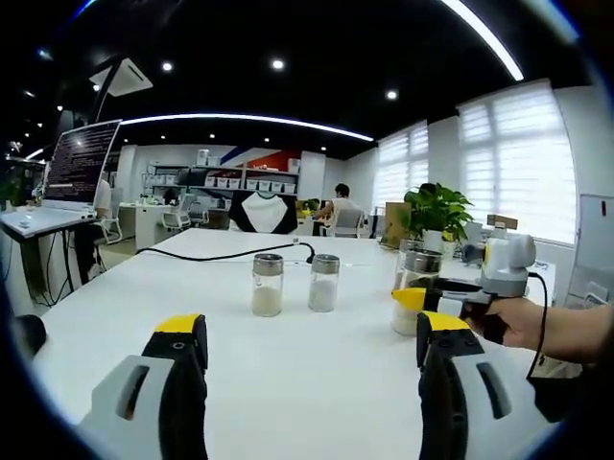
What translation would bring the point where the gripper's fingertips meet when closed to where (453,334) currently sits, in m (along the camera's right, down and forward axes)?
(0.072, 0.003, -0.052)

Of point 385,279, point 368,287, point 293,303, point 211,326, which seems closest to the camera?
point 211,326

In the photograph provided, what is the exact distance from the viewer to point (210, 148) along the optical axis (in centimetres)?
464.9

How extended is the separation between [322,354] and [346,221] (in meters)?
2.49

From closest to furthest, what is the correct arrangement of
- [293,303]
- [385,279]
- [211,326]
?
1. [211,326]
2. [293,303]
3. [385,279]

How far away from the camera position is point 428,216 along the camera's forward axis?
823 mm

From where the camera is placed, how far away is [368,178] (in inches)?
174.60

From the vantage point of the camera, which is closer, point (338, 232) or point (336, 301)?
point (336, 301)

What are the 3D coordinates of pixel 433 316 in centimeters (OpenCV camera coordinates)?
(7.0, 5.2, 9.5)

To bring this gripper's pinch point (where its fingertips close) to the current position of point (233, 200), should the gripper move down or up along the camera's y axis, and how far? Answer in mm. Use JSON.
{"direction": "up", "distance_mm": 231}

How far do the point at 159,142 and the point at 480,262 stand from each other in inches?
258.43

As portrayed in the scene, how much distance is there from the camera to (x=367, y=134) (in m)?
3.84

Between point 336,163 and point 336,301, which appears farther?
point 336,163

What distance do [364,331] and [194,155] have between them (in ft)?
18.83

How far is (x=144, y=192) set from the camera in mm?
3994

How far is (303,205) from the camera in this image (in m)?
3.34

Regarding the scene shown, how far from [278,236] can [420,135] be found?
3064 millimetres

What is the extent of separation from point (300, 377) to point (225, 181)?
512.6cm

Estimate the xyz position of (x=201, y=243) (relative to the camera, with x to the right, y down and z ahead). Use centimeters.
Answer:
(-42.9, 6.0, 68.7)

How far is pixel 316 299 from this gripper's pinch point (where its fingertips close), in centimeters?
19.7

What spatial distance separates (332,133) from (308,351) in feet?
16.36

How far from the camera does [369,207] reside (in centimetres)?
432.2

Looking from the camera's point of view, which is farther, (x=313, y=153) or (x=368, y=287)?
(x=313, y=153)

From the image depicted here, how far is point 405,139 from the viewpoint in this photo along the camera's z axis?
320.6 centimetres

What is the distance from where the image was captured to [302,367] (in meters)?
0.18

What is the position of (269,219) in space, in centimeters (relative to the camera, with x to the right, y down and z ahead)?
(-30.1, -5.5, 133.1)

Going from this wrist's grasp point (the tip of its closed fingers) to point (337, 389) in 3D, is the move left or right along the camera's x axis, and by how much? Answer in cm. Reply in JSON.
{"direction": "right", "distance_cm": 2.5}
